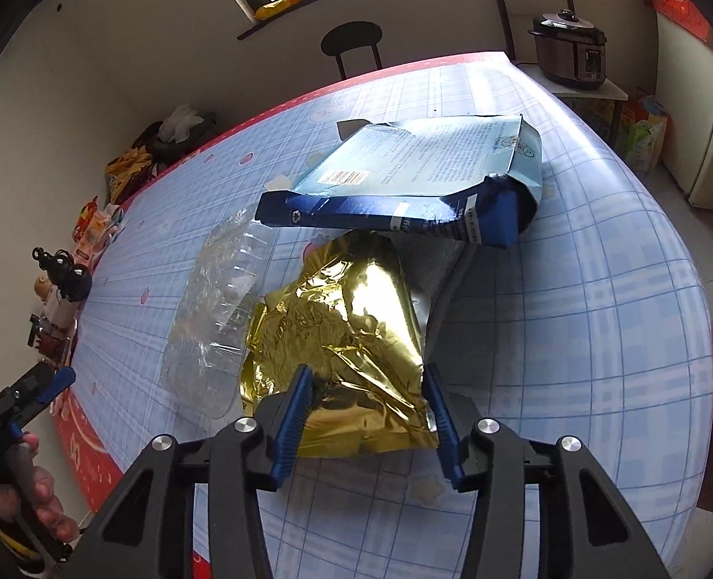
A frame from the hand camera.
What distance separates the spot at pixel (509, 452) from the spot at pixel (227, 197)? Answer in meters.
0.393 m
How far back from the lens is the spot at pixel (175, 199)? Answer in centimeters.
46.9 cm
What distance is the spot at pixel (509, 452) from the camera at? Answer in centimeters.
6.0 cm
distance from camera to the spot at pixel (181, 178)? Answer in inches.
20.6 in
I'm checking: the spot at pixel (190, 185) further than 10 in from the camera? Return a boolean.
true
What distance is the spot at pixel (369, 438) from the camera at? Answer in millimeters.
105 mm
